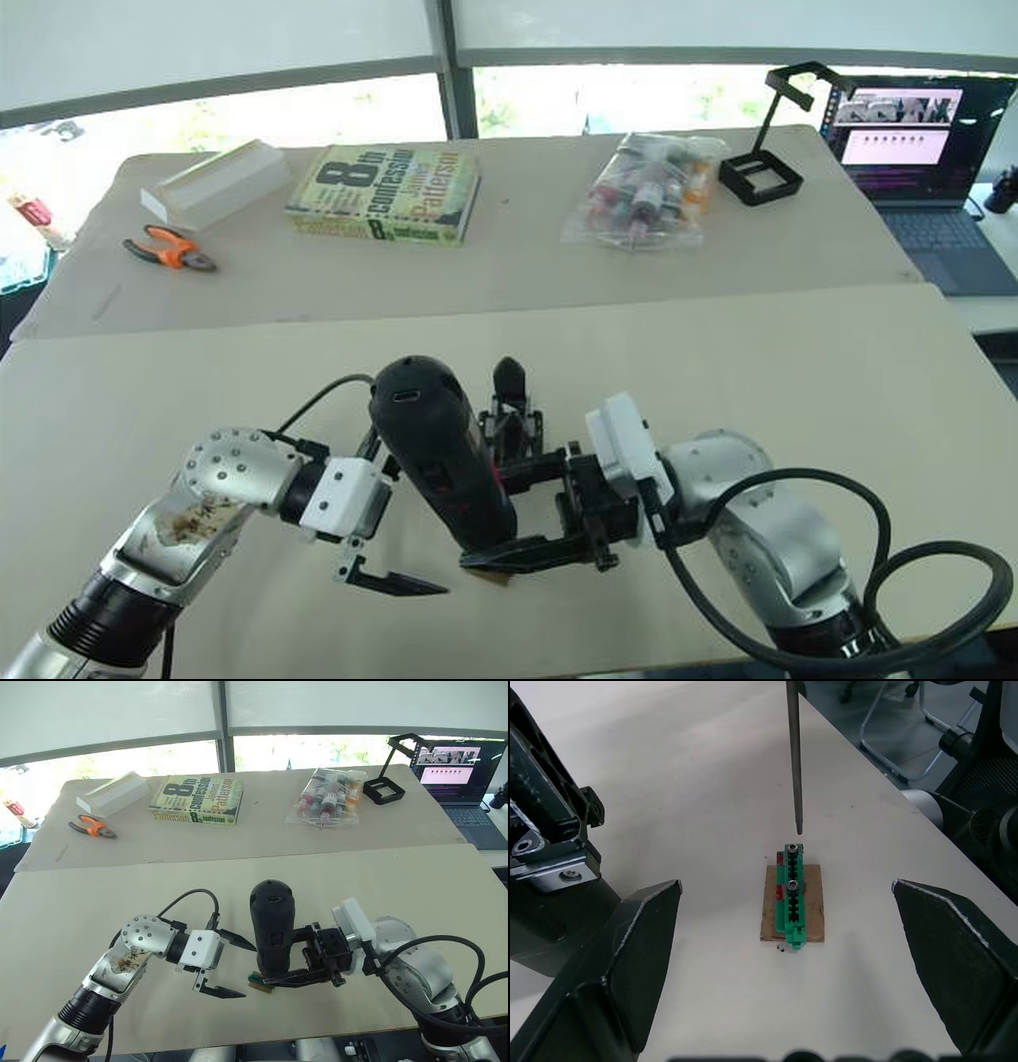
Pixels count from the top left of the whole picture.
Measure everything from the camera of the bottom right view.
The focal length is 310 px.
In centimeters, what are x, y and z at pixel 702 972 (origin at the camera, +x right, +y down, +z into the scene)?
(-2.6, 4.4, 13.3)

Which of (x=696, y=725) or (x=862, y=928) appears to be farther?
(x=696, y=725)

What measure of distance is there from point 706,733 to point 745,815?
0.100m

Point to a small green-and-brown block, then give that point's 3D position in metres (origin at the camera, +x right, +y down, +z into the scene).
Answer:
(793, 892), at (0.013, 0.010, 0.135)

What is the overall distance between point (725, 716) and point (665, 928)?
0.722 feet

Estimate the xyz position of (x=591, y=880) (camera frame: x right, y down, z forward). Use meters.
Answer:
(-0.056, 0.004, 0.102)

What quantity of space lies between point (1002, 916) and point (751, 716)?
0.710 ft

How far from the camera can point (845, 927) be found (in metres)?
0.139

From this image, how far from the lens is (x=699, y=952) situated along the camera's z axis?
0.456 ft

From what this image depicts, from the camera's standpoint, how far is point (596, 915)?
127mm

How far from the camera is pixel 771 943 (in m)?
0.138

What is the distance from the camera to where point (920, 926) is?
87mm

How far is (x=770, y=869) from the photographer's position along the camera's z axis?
0.160 metres

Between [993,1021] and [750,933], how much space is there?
0.096m

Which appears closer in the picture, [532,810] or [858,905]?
[532,810]

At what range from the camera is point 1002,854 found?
22.4cm

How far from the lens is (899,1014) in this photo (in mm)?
116

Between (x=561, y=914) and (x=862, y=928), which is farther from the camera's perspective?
(x=862, y=928)
